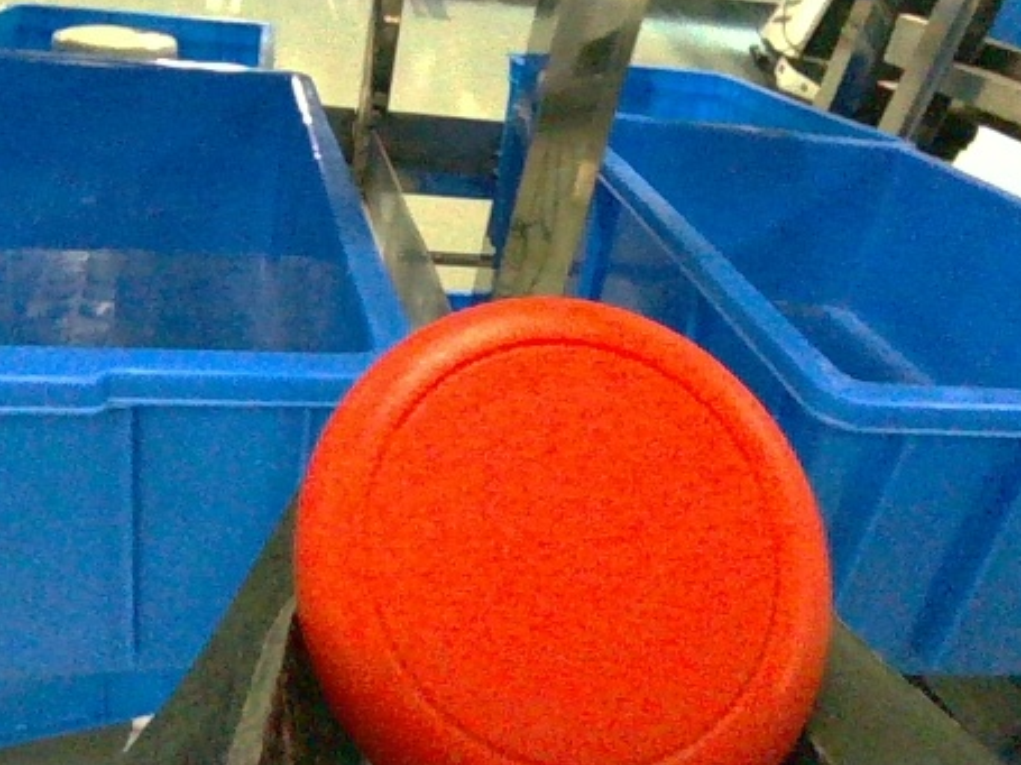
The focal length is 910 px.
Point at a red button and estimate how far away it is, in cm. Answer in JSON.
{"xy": [562, 564], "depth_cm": 6.3}
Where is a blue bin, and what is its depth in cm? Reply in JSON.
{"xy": [912, 317], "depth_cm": 81.3}
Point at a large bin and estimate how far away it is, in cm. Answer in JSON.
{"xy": [19, 25], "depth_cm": 108.2}
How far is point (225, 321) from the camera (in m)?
0.70
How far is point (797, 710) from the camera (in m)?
0.06
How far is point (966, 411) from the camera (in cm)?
37.3
